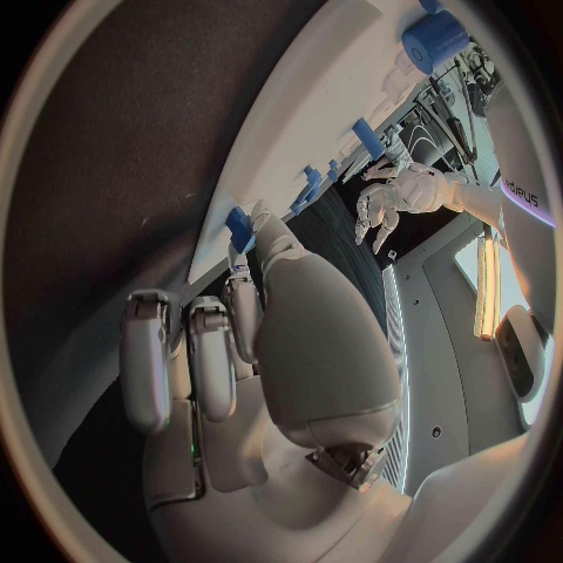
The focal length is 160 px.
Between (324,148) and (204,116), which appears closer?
(204,116)

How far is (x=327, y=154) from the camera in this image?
0.503ft

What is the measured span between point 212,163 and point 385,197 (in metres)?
0.427

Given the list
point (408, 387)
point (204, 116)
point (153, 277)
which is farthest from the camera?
point (408, 387)

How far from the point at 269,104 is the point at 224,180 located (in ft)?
0.145

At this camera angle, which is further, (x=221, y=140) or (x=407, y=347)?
(x=407, y=347)

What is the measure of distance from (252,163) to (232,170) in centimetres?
1.4

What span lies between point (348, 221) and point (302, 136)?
2566 millimetres

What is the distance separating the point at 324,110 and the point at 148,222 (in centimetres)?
10.7

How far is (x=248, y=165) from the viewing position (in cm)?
7.8

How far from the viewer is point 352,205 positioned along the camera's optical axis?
2.505m

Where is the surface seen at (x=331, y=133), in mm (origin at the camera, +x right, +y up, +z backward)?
(45, 97, -104)

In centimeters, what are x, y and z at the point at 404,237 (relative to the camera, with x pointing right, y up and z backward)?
(237.7, 65.0, -235.7)

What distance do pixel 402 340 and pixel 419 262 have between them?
1253mm

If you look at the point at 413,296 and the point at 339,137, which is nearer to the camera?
the point at 339,137

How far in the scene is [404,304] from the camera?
74.01 inches

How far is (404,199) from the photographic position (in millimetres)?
304

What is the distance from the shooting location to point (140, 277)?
86 mm

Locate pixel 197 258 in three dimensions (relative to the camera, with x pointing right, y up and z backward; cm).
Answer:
(-7.8, 1.8, -14.6)

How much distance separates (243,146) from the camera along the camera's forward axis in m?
0.073

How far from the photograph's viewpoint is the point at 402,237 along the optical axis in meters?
2.370

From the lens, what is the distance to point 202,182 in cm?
7.8

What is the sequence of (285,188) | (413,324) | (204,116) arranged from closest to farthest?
(204,116) → (285,188) → (413,324)
